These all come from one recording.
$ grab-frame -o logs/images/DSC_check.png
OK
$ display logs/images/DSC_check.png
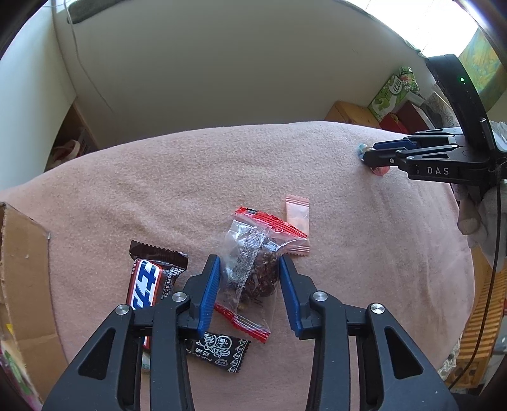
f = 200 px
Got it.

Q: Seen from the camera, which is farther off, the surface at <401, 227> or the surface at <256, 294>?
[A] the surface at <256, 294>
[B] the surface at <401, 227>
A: B
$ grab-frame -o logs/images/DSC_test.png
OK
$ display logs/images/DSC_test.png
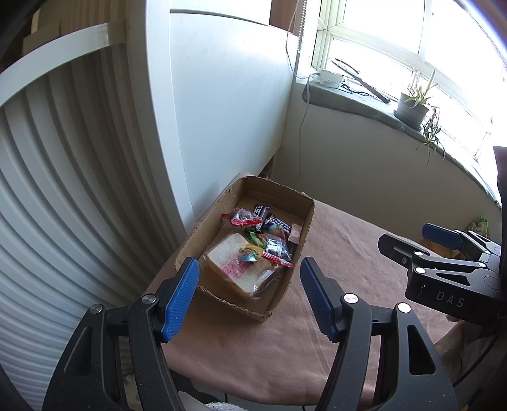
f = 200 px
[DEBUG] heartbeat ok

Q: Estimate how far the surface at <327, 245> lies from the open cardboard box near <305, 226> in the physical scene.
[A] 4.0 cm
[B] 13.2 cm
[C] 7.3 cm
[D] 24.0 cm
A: C
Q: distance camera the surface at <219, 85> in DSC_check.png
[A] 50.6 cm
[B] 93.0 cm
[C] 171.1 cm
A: A
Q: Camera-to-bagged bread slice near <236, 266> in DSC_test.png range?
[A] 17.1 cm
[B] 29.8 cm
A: B
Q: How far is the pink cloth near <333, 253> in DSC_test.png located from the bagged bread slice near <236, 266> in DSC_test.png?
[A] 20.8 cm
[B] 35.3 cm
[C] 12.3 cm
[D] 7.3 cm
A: A
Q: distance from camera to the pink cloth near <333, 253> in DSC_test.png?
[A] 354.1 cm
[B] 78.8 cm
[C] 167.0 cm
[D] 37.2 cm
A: D
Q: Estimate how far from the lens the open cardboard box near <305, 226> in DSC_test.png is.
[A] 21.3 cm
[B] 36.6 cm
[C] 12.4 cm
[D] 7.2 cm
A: B
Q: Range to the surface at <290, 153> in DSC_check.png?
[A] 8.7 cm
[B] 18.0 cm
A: B
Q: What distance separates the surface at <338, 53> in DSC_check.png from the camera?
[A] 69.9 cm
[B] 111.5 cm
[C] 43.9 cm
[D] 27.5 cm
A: C
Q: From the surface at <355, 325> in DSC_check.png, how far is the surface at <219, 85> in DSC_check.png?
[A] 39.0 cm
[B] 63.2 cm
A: B
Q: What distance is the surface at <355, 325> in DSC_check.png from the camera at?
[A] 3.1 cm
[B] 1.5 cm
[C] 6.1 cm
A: C
